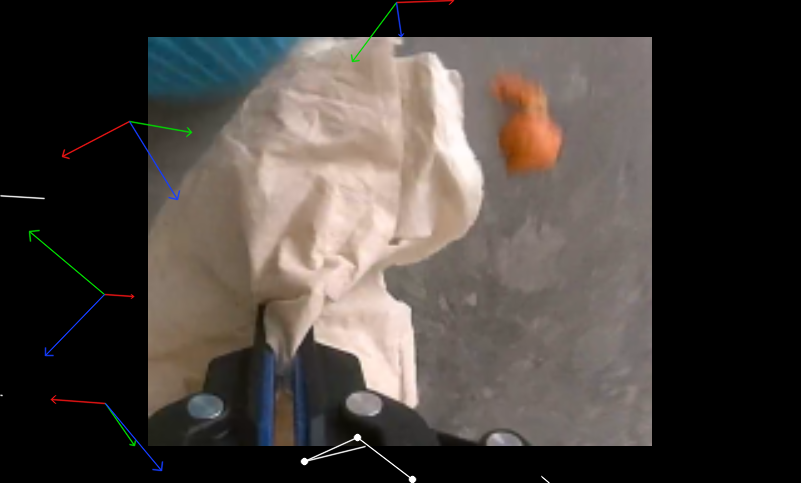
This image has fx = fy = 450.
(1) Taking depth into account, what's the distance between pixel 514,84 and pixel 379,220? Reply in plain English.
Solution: Measured point to point, pixel 514,84 and pixel 379,220 are 5.0 inches apart.
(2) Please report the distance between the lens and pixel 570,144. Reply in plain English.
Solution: The estimated depth of pixel 570,144 from the camera is 8.2 inches.
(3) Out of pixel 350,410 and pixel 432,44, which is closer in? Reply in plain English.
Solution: Checking pixel 350,410 against pixel 432,44, the one with less depth is pixel 350,410.
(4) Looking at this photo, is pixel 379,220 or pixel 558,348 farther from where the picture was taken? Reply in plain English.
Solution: Given pixel 379,220 and pixel 558,348, the farther one from the lens is pixel 558,348.
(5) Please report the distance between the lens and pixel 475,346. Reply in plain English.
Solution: The depth of pixel 475,346 is 8.1 inches.
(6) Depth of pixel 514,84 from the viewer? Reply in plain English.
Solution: Measured from the camera, pixel 514,84 is 8.1 inches away.
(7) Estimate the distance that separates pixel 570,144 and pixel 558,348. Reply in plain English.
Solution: Measured point to point, pixel 570,144 and pixel 558,348 are 3.8 inches apart.
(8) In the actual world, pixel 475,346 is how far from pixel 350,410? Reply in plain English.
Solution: Straight-line distance, pixel 475,346 to pixel 350,410: 5.5 inches.
